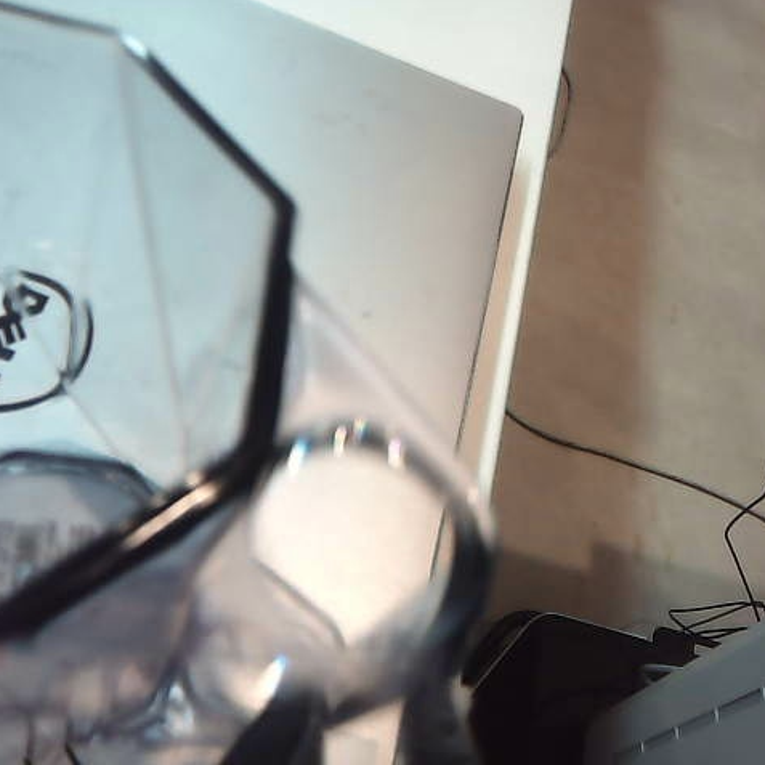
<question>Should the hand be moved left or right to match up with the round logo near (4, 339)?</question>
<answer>left</answer>
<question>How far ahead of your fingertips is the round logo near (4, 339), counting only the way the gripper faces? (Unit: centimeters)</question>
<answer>9.1</answer>
